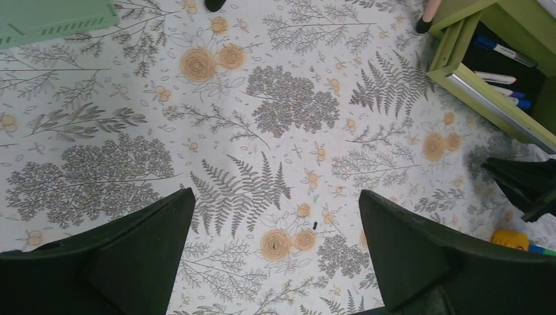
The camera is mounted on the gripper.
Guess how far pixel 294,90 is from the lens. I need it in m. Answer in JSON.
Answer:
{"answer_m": 0.365}
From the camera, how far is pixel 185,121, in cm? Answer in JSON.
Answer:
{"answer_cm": 32.4}
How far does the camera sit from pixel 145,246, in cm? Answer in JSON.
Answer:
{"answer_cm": 9.6}
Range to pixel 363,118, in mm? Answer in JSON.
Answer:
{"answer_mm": 399}
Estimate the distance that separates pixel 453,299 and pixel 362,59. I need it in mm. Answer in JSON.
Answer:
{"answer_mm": 380}
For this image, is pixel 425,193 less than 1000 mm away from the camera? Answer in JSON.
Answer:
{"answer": true}
